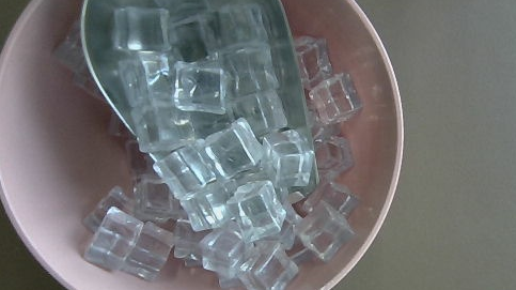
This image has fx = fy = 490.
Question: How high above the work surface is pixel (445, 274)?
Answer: Its height is 0.000 meters.

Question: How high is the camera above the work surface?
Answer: The camera is at 0.344 meters.

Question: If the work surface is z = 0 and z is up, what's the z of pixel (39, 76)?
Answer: Its height is 0.075 meters.

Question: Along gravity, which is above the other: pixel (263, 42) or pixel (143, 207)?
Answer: It's pixel (263, 42).

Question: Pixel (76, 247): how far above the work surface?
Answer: Its height is 0.070 meters.

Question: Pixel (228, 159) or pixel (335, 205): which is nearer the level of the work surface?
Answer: It's pixel (335, 205).

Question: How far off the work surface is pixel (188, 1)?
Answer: Its height is 0.087 meters.

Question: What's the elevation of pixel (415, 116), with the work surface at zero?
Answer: It's 0.000 meters up.

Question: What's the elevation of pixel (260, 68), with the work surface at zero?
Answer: It's 0.088 meters up.

